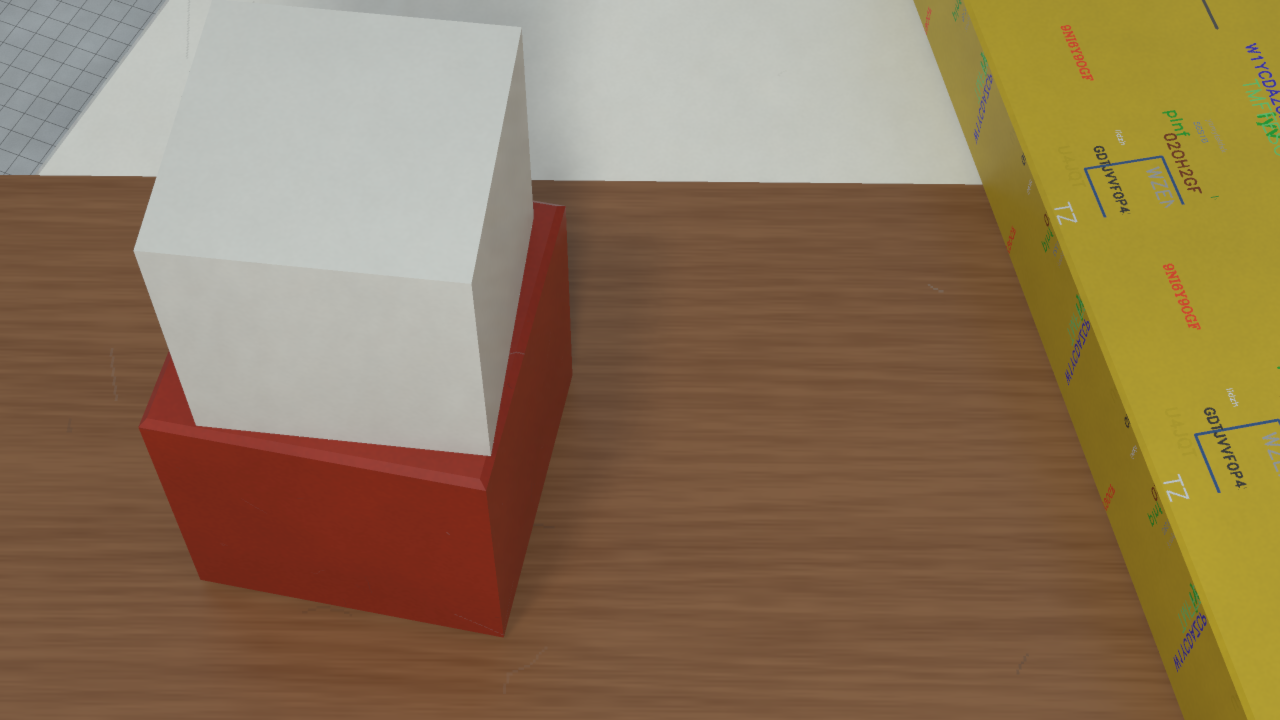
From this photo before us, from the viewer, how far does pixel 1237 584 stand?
301mm

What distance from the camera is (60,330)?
356mm

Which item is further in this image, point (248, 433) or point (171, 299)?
point (248, 433)

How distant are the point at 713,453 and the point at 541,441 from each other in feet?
0.11

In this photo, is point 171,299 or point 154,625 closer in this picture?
point 171,299

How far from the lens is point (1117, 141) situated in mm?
348

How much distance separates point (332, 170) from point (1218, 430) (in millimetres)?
151

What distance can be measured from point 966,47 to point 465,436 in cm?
14.5

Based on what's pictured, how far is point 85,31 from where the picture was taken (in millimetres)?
1517

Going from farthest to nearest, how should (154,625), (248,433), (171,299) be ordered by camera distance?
(154,625), (248,433), (171,299)

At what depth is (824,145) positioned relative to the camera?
381mm

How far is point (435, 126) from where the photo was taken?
0.850 feet

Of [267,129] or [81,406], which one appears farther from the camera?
[81,406]

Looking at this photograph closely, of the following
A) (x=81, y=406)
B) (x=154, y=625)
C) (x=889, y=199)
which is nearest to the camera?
(x=154, y=625)

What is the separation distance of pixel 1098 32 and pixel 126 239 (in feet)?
0.61

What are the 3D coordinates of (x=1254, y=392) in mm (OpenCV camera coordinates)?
(101, 5, 320)

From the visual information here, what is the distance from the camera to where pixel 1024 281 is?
0.36 m

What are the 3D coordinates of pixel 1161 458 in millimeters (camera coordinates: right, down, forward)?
(84, 16, 313)

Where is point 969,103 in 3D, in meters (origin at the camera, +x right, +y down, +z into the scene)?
(0.063, -0.049, 0.374)

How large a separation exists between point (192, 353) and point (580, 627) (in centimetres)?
8.9

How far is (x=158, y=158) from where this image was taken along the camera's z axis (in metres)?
0.38

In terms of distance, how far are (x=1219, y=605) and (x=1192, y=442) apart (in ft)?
0.10

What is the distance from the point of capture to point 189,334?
0.26 metres
